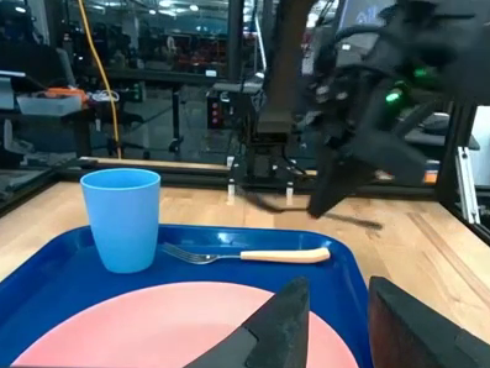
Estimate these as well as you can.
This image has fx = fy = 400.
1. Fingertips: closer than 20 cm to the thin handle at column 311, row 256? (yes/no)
No.
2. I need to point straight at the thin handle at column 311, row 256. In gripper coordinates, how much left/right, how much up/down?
Right by 0.3 cm; down by 15.5 cm.
